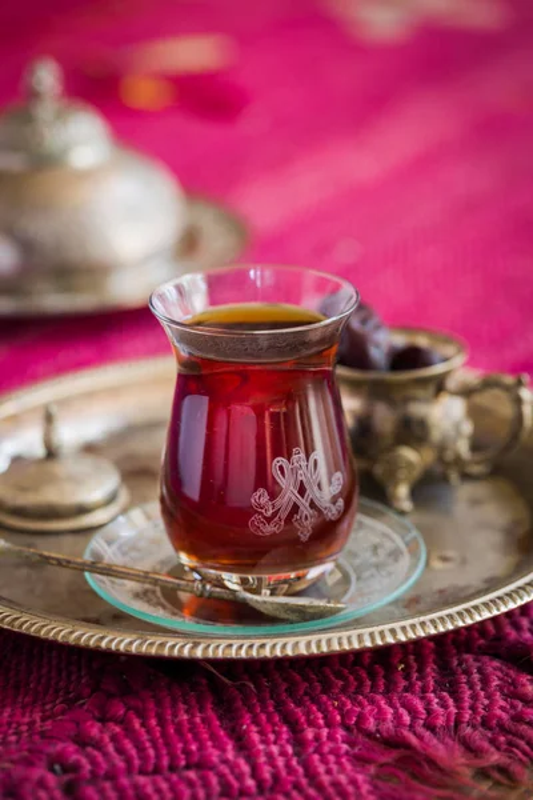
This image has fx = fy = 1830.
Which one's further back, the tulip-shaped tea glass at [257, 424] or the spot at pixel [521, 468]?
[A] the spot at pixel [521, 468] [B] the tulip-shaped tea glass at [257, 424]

A

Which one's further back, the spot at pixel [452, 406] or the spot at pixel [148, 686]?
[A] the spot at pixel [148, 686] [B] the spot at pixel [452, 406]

B

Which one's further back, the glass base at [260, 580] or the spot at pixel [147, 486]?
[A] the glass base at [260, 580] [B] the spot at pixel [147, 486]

B

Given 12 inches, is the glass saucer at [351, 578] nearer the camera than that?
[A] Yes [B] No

B

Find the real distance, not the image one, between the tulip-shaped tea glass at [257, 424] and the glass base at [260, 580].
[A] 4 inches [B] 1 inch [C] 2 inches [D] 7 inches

C

